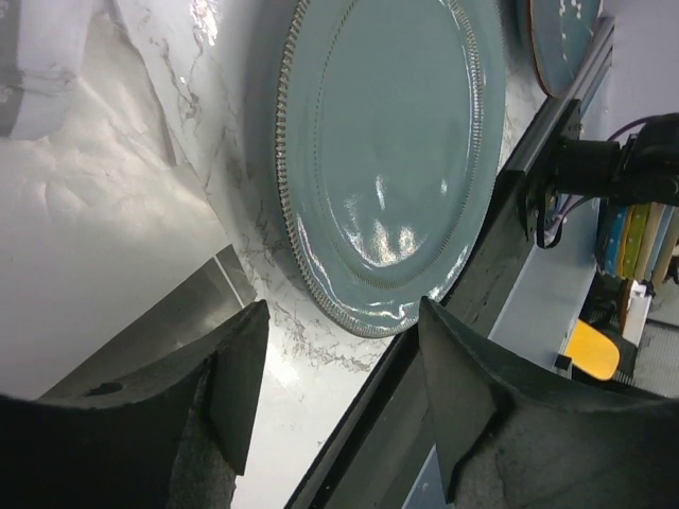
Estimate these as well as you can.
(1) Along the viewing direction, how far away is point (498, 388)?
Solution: About 2.8 inches.
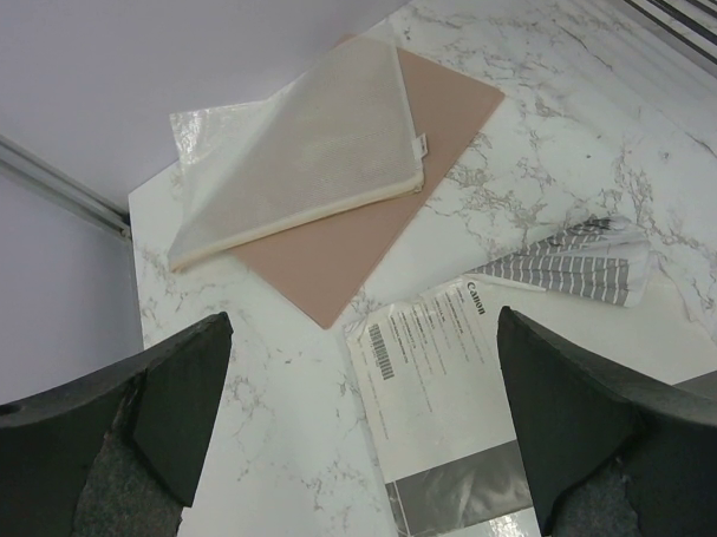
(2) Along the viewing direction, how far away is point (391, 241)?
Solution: About 18.1 inches.
